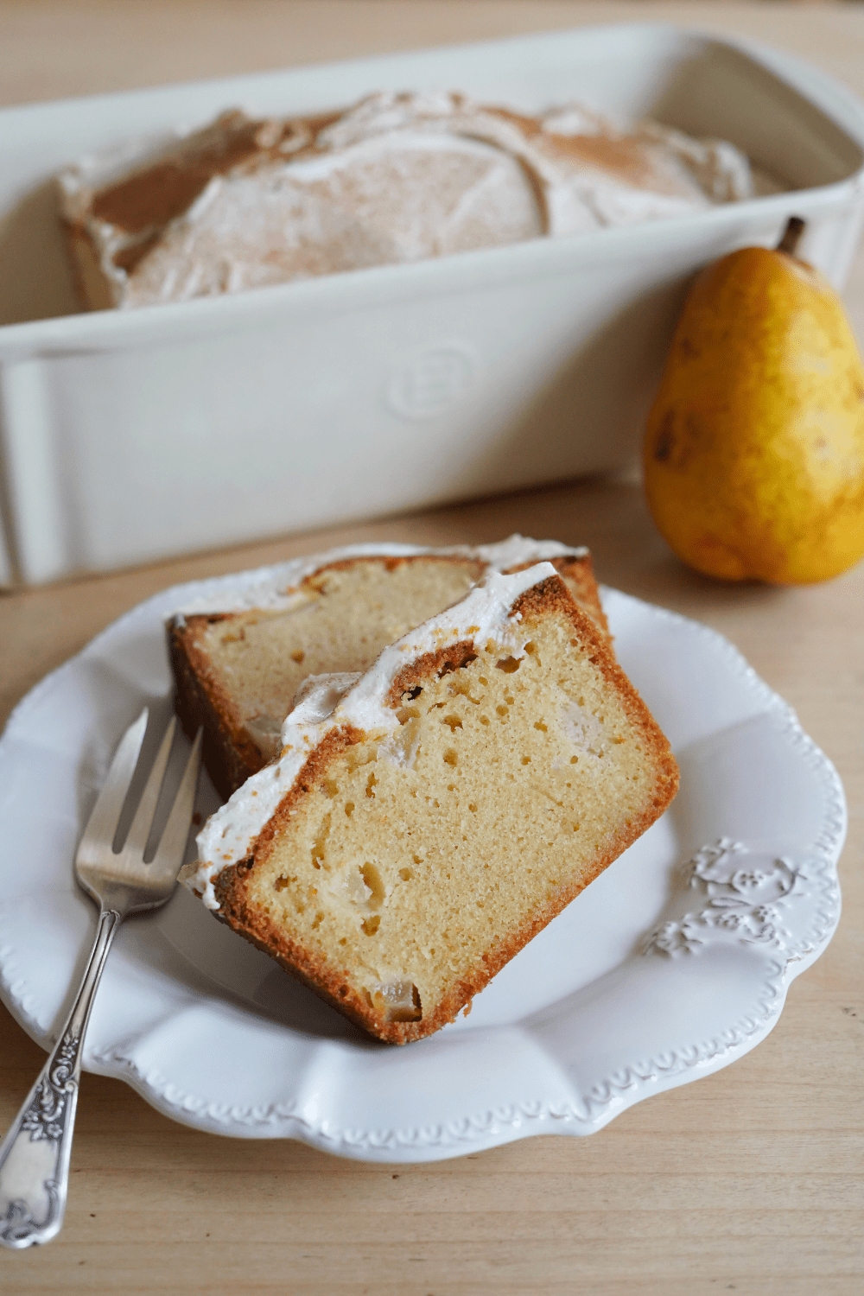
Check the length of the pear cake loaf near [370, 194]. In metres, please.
0.187 m
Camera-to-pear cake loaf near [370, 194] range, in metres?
0.505 m
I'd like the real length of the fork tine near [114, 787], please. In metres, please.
0.038 m
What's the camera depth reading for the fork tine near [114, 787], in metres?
0.412 m
